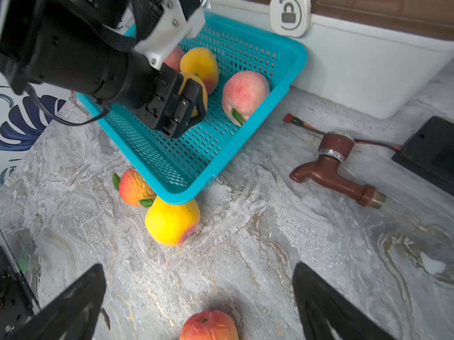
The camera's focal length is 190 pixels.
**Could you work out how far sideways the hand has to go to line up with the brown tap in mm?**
right 182mm

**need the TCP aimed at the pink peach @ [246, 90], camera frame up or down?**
up

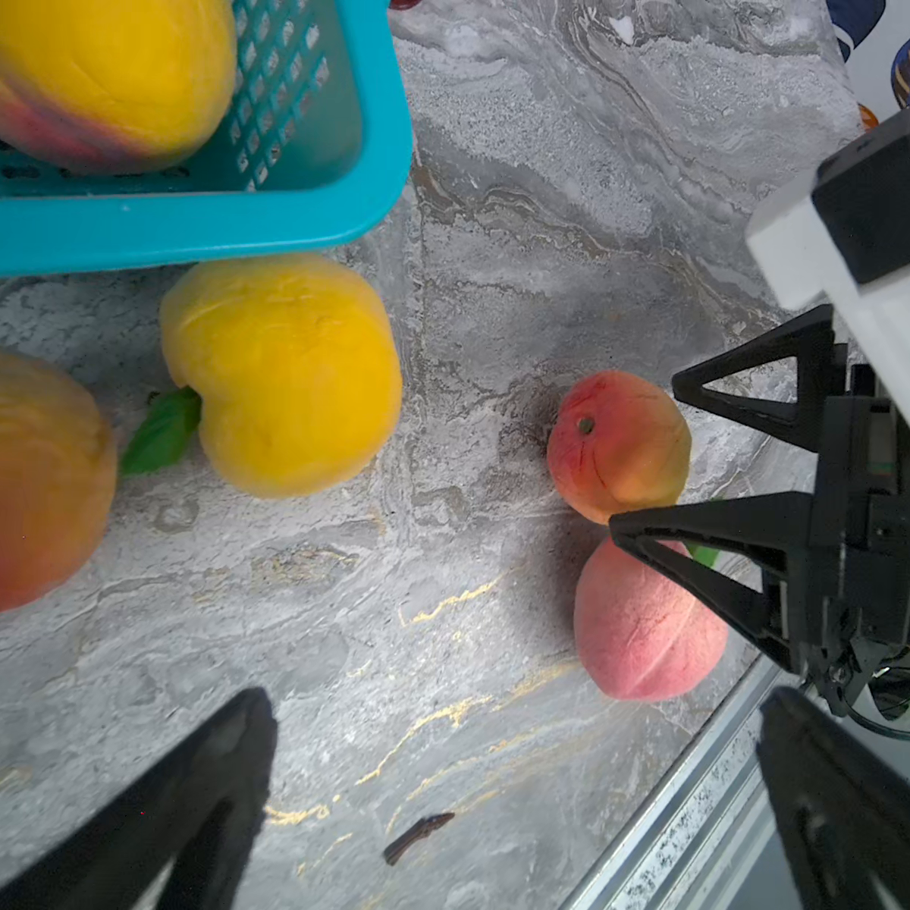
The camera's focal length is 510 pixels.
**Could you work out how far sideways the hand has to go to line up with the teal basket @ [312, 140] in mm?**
left 63mm

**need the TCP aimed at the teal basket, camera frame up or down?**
up

